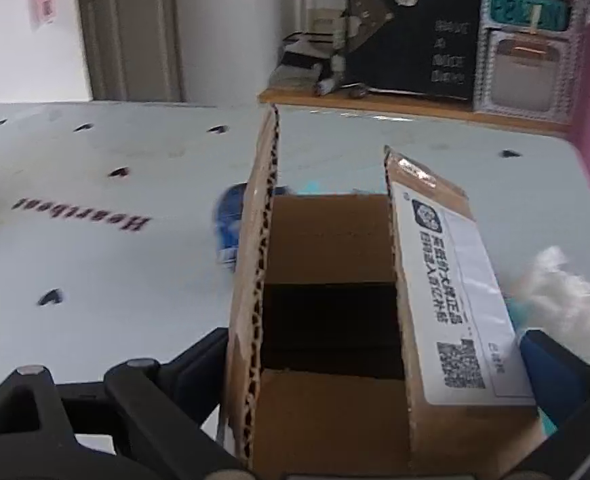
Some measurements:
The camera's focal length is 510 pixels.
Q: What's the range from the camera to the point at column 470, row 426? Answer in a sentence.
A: Its depth is about 0.10 metres.
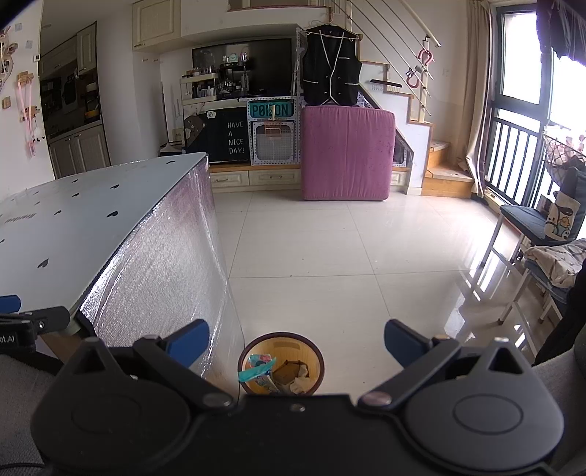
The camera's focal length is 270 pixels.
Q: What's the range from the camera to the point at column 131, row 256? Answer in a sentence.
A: Its depth is about 0.37 metres.
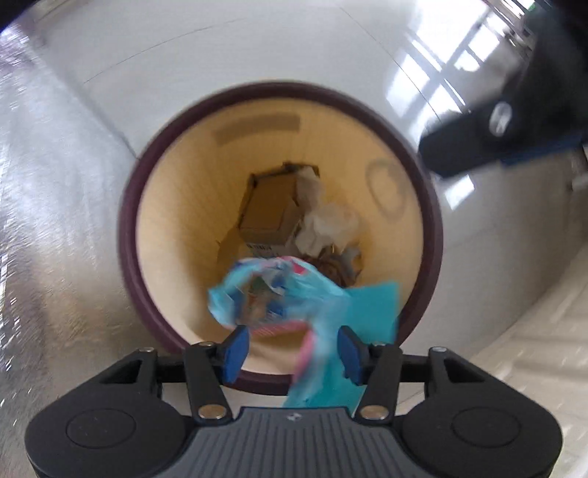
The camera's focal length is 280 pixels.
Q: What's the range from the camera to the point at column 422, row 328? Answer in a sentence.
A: Its depth is about 0.44 metres.
